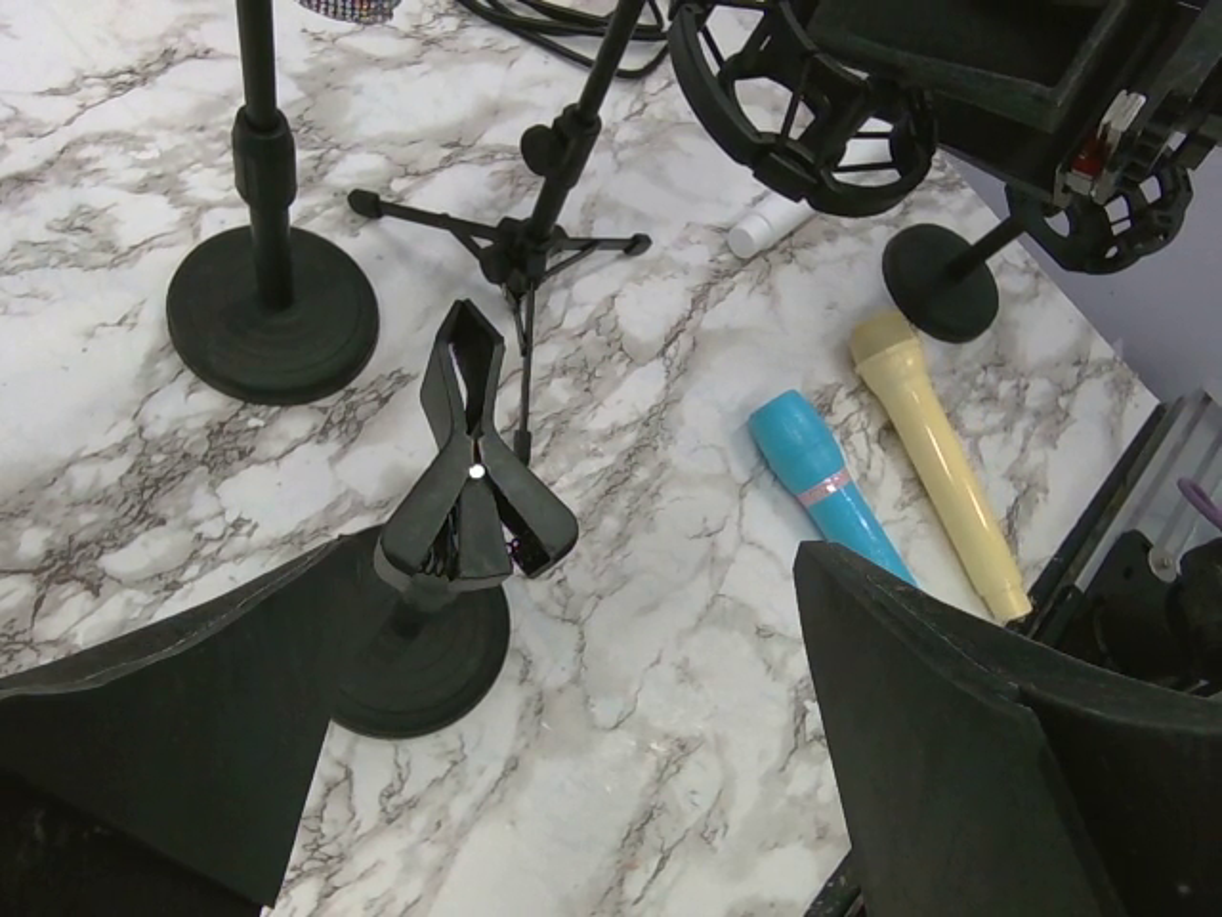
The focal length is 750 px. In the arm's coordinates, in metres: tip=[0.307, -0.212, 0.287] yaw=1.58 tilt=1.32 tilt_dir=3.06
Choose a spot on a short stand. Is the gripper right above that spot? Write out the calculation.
Short stand: at (411, 660)
Going straight down, the gripper lands at: (426, 706)
Gap right in the image ≈ -0.010 m
Gap up in the image ≈ 0.022 m
Image right, in the arm's axes = (cos(yaw), sin(yaw)) = (cos(1.58), sin(1.58)) = (-0.009, 1.000)
Image up, in the arm's axes = (-sin(yaw), cos(yaw)) = (-1.000, -0.009)
Move = gap right * image right + gap up * image up = -0.010 * (-0.009, 1.000) + 0.022 * (-1.000, -0.009) = (-0.022, -0.010) m
Goal = tip + move = (0.307, -0.212) + (-0.022, -0.010) = (0.285, -0.222) m
Distance to move = sqrt((-0.022)^2 + (-0.010)^2) = 0.024 m
Lined up (within 0.02 m)? 0.024 >= 0.02, so no
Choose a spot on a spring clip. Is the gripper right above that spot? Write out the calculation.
Spring clip: at (468, 480)
Going straight down, the gripper lands at: (426, 706)
Gap right in the image ≈ -0.018 m (measured parallel to the ground, though from here the point appears right of the landing spot)
Gap up in the image ≈ 0.033 m
Image right, in the arm's axes = (cos(yaw), sin(yaw)) = (cos(1.58), sin(1.58)) = (-0.009, 1.000)
Image up, in the arm's axes = (-sin(yaw), cos(yaw)) = (-1.000, -0.009)
Move = gap right * image right + gap up * image up = -0.018 * (-0.009, 1.000) + 0.033 * (-1.000, -0.009) = (-0.033, -0.018) m
Goal = tip + move = (0.307, -0.212) + (-0.033, -0.018) = (0.274, -0.230) m
Distance to move = sqrt((-0.033)^2 + (-0.018)^2) = 0.038 m
Lined up (within 0.02 m)? 0.038 >= 0.02, so no
